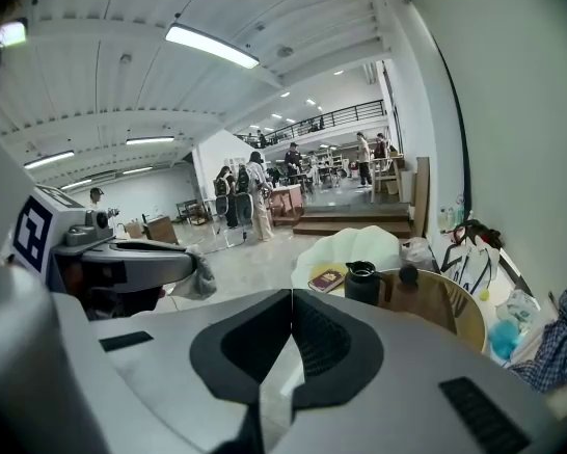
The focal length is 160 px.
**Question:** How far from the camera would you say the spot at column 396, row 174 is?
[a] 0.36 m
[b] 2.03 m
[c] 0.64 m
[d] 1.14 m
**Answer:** b

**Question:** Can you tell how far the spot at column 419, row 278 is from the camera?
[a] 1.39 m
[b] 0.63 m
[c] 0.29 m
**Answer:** b

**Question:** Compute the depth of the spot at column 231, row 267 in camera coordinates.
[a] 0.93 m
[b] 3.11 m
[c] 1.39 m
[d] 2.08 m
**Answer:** d

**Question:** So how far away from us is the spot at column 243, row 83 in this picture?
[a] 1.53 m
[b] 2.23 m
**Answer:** b

